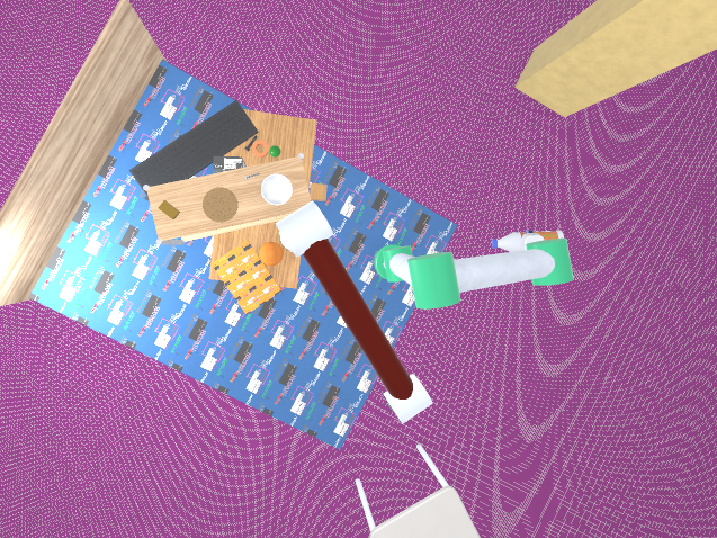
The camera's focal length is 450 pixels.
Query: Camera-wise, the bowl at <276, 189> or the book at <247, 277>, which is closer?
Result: bowl
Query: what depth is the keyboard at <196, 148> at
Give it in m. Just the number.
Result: 1.48
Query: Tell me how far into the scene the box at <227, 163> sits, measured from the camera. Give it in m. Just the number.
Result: 1.33
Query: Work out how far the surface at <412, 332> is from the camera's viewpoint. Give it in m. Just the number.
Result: 2.49
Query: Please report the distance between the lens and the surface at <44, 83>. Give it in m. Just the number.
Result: 2.11
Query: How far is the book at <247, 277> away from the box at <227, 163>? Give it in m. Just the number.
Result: 0.40
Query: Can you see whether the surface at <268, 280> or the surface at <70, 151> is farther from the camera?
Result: surface at <268, 280>
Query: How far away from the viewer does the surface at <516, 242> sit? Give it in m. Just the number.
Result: 1.42
